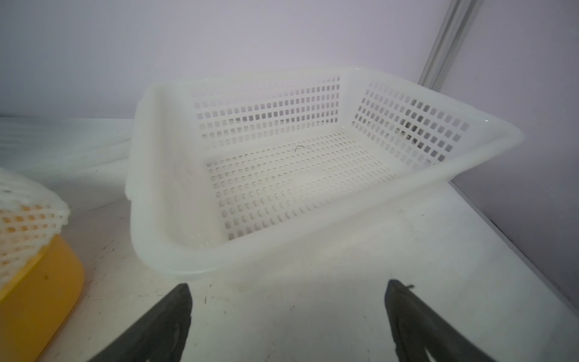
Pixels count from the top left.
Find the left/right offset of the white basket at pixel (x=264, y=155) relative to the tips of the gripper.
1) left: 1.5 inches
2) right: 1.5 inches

1

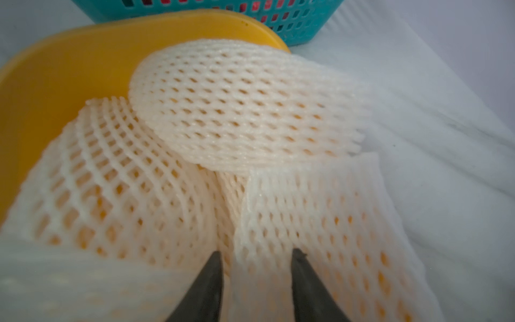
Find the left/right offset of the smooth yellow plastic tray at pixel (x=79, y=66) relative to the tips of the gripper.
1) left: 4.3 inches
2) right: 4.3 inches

1

